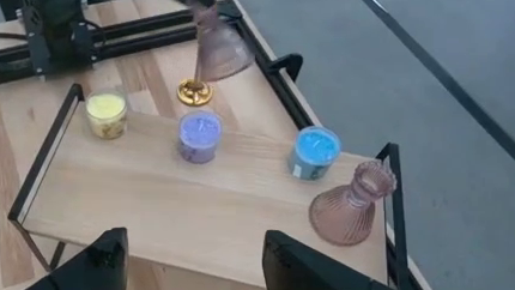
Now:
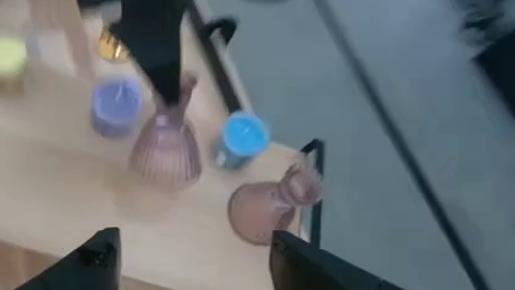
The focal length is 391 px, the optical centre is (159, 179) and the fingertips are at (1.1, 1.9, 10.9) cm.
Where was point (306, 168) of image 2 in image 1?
[375, 165]
